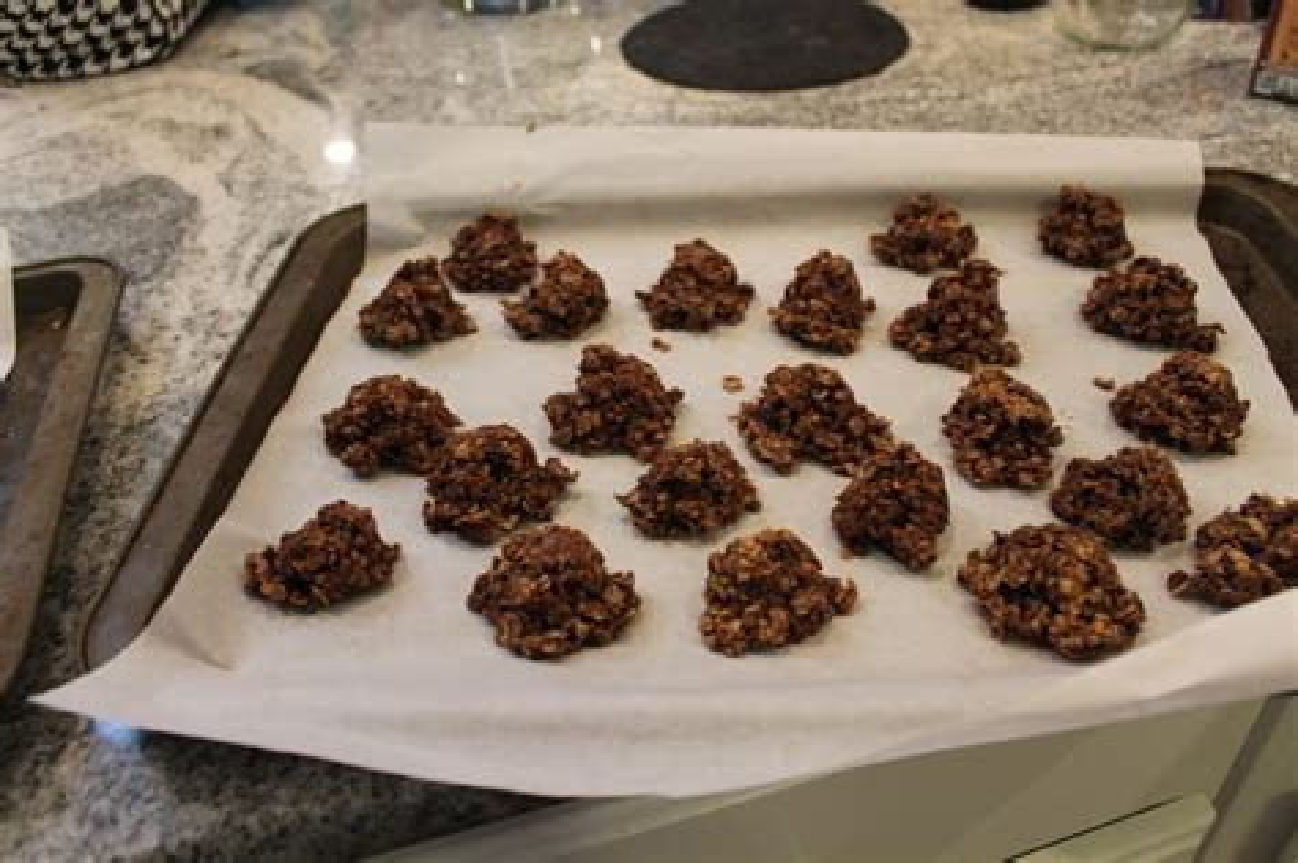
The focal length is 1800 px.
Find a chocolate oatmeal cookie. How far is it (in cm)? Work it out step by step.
Location: (1052, 593)
Edge pixels: (968, 557), (1140, 626)
Span in the image = √((1140 − 968)² + (626 − 557)²) = 185 px
True span ≈ 5.5 cm
Distance = focal length × true span ÷ span in the image = 1800 × 5.5 ÷ 185 = 53.5 cm
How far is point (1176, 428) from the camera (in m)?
0.595
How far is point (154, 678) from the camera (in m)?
0.489
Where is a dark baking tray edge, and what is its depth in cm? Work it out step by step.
Location: (228, 431)
Edge pixels: (86, 667), (354, 206)
Span in the image = √((354 − 86)² + (667 − 206)²) = 533 px
True span ≈ 17.2 cm
Distance = focal length × true span ÷ span in the image = 1800 × 17.2 ÷ 533 = 58.1 cm
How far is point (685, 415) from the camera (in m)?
0.628
